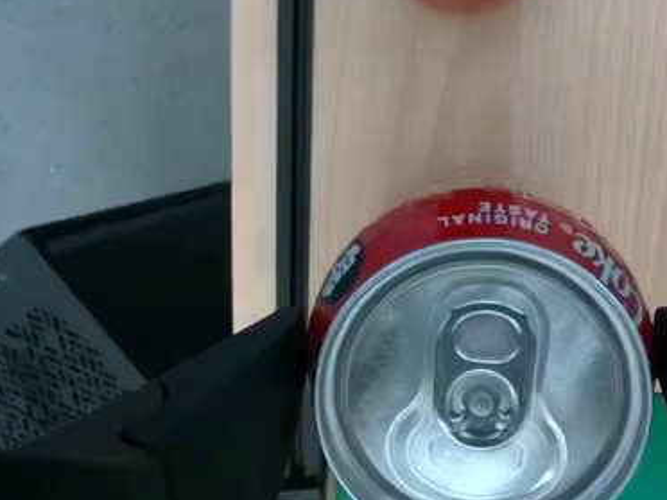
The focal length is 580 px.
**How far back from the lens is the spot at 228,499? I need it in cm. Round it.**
8

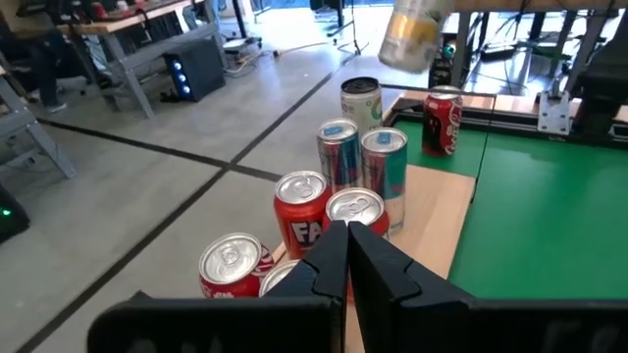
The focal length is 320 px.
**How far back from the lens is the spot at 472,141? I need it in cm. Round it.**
65

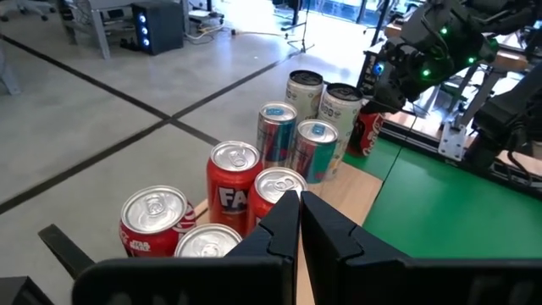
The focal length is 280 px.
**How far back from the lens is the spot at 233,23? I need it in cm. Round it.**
384

